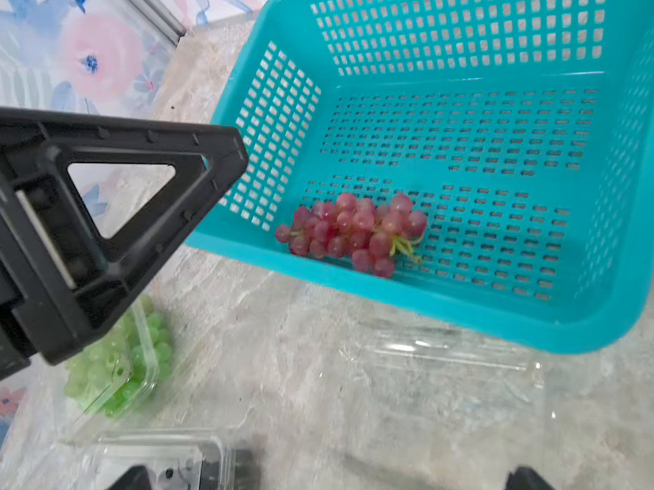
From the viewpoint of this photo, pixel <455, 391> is 31 cm away.
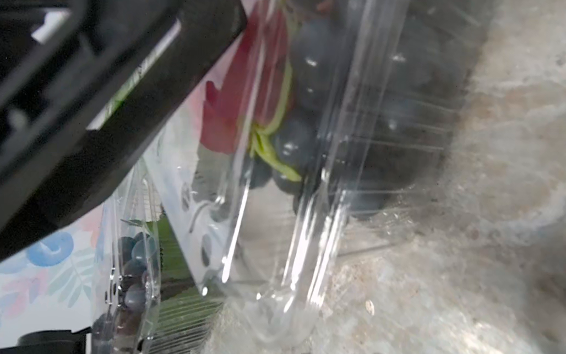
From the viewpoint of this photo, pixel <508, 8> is 12 cm away.
